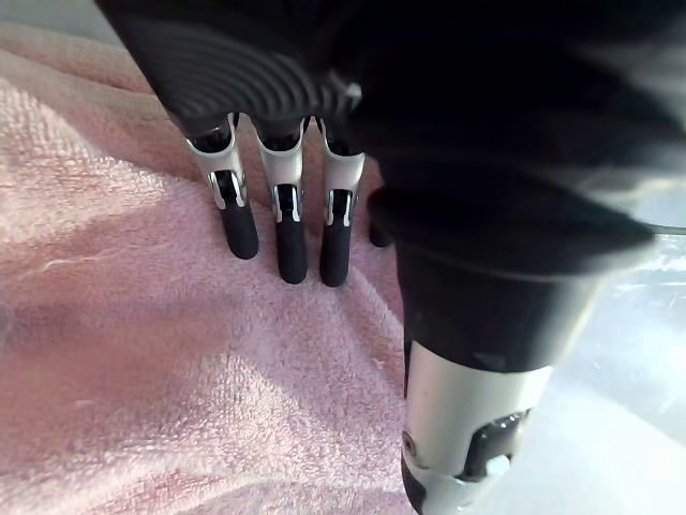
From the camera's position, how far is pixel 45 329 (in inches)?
4.15

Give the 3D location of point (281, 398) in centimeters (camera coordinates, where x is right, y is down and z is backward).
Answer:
(-2.8, 5.1, -12.4)

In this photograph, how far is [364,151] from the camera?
6.7 cm

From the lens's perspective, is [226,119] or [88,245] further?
[88,245]

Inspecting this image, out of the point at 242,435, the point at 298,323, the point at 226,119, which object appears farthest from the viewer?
the point at 298,323

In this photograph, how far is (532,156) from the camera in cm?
4.8

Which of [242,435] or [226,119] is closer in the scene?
[226,119]

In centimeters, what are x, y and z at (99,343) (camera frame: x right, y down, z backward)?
(-8.8, 2.7, -11.1)

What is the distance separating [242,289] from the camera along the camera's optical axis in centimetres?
13.6

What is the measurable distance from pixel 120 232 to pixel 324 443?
11.0 centimetres

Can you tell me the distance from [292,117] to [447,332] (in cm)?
5.9

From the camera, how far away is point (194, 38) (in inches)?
2.21

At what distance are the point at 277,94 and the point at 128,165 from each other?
0.292 feet

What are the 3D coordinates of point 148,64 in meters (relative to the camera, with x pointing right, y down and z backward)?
(-0.040, -0.039, -0.064)

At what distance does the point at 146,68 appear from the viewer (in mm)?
65

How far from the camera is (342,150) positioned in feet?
0.348

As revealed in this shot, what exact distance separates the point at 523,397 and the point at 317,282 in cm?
9.1

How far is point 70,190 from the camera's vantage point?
0.114 metres

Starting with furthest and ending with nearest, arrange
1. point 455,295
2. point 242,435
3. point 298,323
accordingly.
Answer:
point 298,323
point 242,435
point 455,295

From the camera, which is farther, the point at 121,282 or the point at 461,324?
the point at 121,282

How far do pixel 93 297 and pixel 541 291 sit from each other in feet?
0.441

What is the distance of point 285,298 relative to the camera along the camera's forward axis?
0.140m

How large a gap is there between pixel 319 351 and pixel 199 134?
90 millimetres
